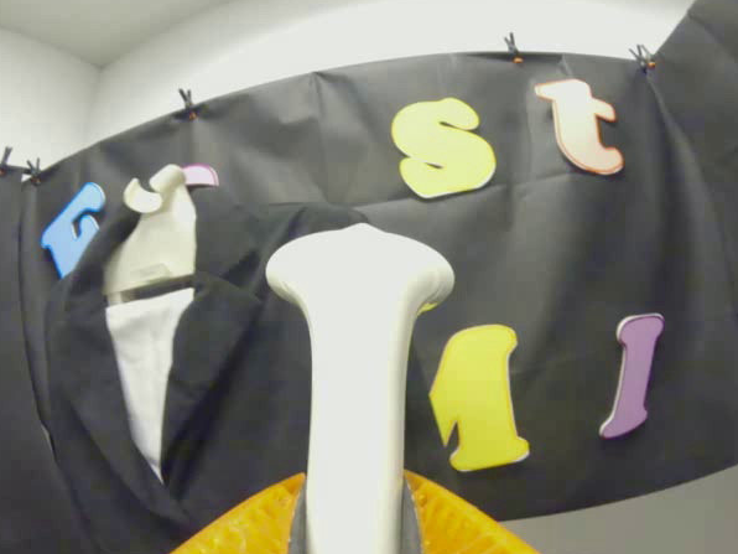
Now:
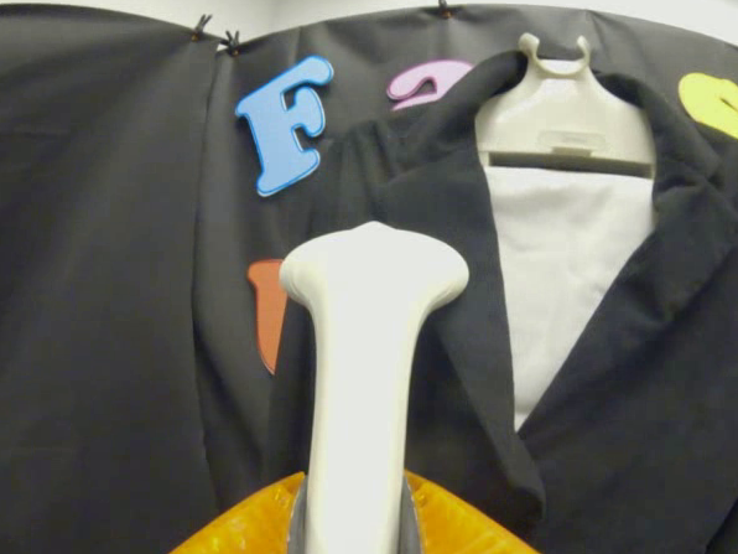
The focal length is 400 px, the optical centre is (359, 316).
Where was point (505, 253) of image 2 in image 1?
[123, 366]
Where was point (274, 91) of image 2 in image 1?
[66, 220]
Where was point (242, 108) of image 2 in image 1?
[45, 240]
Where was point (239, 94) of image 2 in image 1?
[42, 226]
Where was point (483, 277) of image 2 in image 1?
[103, 388]
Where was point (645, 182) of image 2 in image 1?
[190, 292]
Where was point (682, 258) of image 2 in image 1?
[199, 350]
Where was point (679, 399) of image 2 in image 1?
[241, 450]
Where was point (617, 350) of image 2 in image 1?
[176, 422]
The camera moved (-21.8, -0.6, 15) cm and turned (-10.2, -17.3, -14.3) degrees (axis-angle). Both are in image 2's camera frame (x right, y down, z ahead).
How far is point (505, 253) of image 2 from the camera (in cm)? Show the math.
In image 1: (123, 366)
Lens distortion: too large to triangulate
Estimated depth ≈ 24.5 cm
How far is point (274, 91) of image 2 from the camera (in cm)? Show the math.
In image 1: (66, 220)
Lens distortion: too large to triangulate
Estimated depth ≈ 83.3 cm
